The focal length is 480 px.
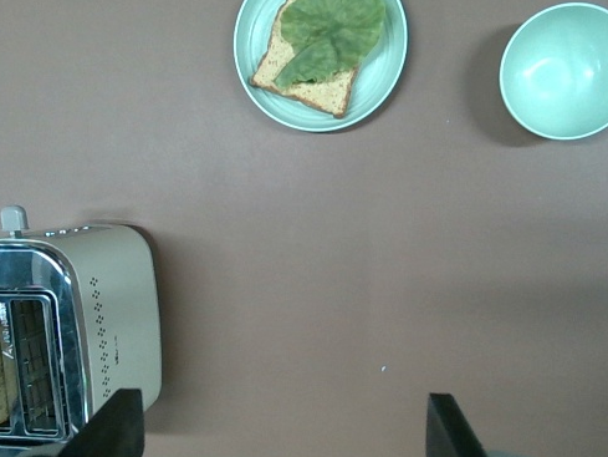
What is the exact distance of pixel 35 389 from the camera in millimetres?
497

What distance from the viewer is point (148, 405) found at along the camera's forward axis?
603 mm

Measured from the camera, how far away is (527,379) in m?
0.573

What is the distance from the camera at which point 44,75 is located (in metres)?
0.630

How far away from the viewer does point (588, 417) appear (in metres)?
0.566

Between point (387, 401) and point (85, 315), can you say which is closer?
point (85, 315)

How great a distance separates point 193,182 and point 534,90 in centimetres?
41.5

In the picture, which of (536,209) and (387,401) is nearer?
(536,209)

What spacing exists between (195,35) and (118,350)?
0.380m

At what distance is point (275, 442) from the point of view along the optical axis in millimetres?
635

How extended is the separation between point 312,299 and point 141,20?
40.5 cm

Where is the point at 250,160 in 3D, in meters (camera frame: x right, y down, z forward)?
(-0.066, -0.084, 0.598)

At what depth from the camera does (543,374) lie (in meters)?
0.569

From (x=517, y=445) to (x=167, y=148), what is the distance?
0.574 meters

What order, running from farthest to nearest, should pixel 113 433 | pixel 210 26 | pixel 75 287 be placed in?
pixel 210 26 > pixel 75 287 > pixel 113 433

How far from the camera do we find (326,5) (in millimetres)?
539

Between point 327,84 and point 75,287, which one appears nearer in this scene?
point 75,287

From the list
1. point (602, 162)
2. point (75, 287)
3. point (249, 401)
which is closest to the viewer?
point (75, 287)

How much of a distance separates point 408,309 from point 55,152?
1.636 feet

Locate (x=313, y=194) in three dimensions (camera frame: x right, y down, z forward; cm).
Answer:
(1.2, -4.1, 59.0)

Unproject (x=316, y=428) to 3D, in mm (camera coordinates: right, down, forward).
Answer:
(16, 262, 623)

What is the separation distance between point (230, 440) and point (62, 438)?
0.741 ft

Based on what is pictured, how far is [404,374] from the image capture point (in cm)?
59.6
